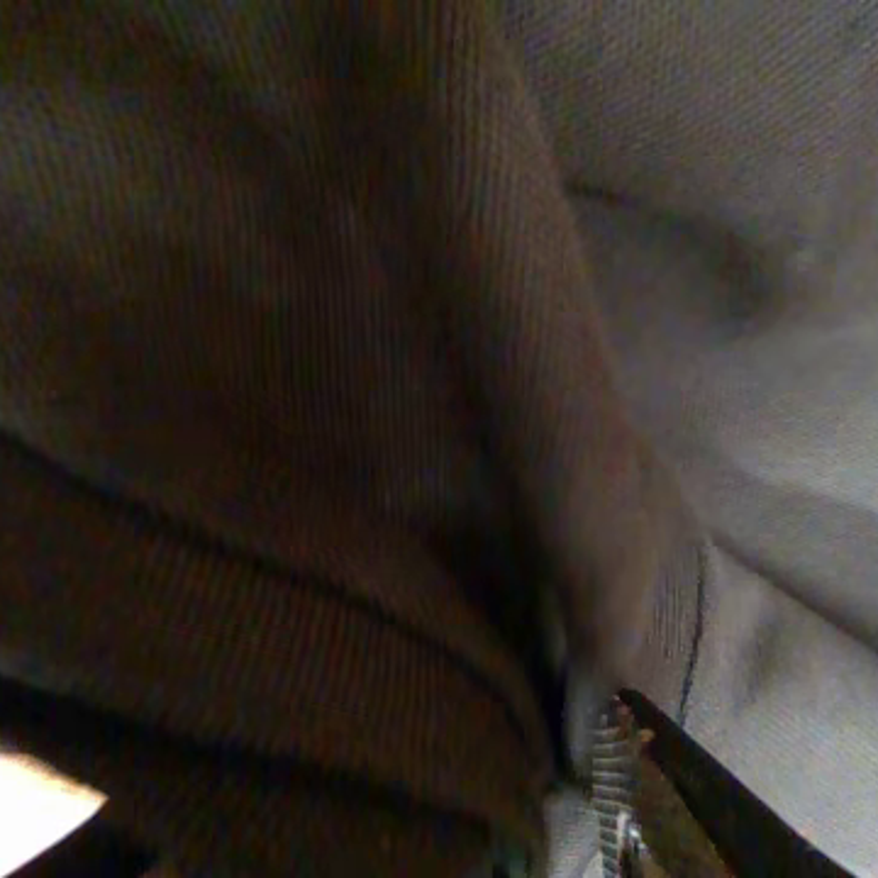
Question: Which side would I find the dark fabric at (145, 415) on relative to my fingers, left or right?
Answer: left

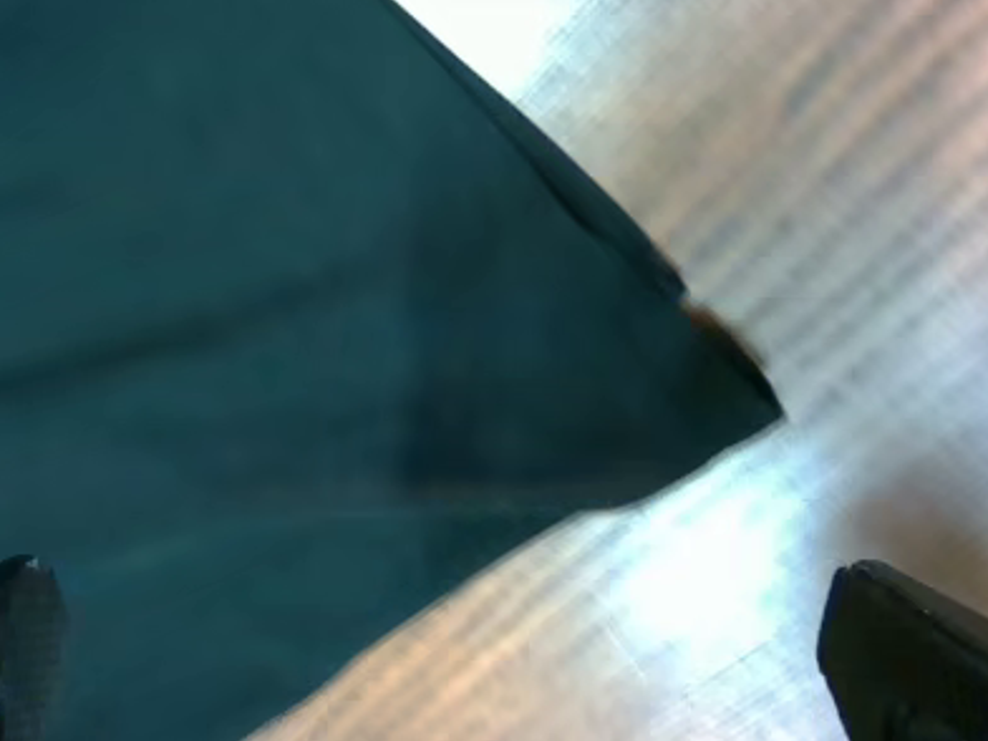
Question: Which side would I find the dark fabric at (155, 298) on relative to my fingers, left or right?
Answer: left

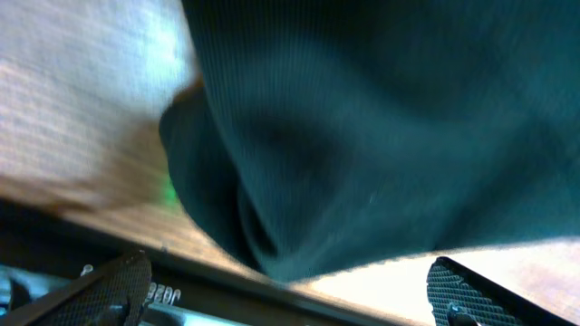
Question: Which side would I find the dark fabric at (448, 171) on relative to my fingers, left or right?
Answer: right

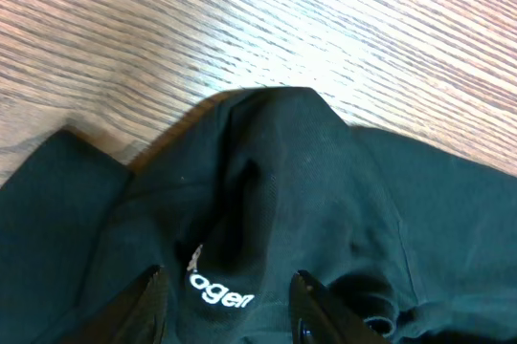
Question: Which side would I find the black fabric at (447, 247) on relative to my fingers, left or right?
Answer: right

